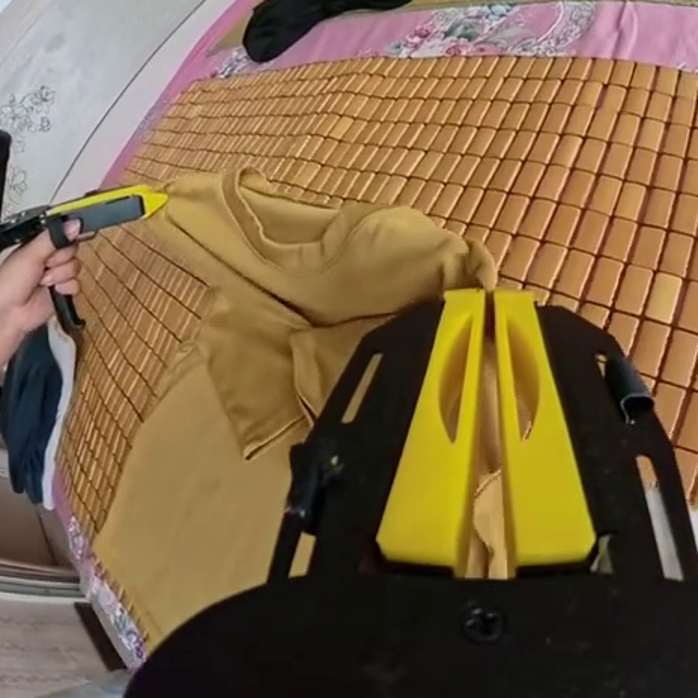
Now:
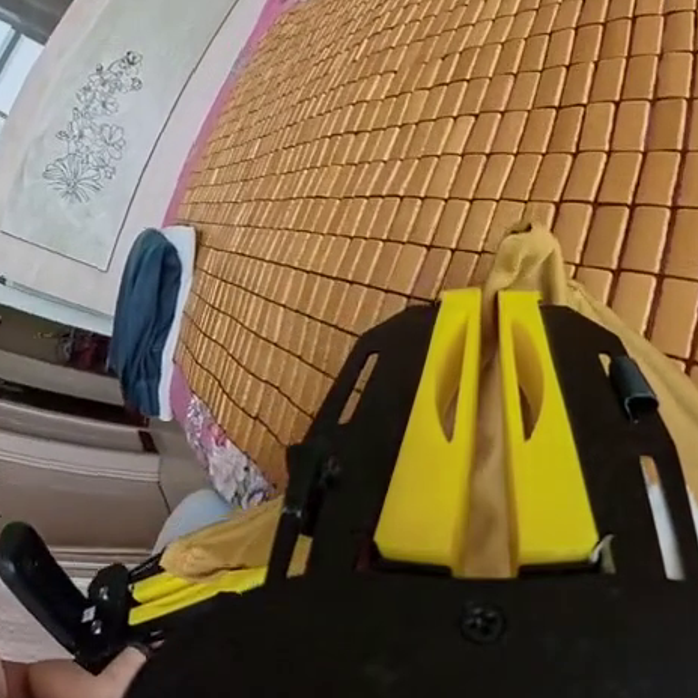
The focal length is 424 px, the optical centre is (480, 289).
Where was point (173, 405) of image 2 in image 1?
[55, 500]
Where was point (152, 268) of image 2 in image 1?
[37, 384]
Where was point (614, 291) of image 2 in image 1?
hidden
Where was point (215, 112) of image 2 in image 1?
[116, 174]
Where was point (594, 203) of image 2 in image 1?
hidden
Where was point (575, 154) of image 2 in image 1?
hidden
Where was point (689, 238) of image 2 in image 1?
hidden
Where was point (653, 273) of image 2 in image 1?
hidden
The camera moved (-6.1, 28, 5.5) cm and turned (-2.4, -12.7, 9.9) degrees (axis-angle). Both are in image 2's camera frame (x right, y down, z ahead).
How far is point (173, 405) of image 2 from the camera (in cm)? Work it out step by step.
In image 1: (55, 500)
Lens distortion: too large to triangulate
Estimated depth ≈ 57.2 cm
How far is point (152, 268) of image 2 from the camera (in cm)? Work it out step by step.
In image 1: (37, 384)
Lens distortion: too large to triangulate
Estimated depth ≈ 54.8 cm
